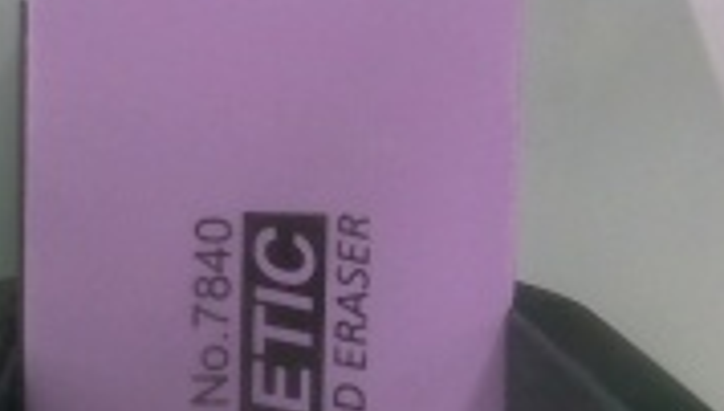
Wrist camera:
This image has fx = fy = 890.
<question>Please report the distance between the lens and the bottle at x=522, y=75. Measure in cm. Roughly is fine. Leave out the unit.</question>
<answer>bottle not visible</answer>
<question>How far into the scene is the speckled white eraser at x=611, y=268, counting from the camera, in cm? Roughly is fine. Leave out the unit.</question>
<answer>no speckled white eraser visible</answer>
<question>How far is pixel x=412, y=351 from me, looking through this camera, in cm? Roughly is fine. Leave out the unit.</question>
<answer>8</answer>
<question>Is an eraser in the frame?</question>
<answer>yes</answer>
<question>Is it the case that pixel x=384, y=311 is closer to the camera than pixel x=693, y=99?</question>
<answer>yes</answer>
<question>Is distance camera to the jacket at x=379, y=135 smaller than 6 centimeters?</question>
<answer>no jacket visible</answer>
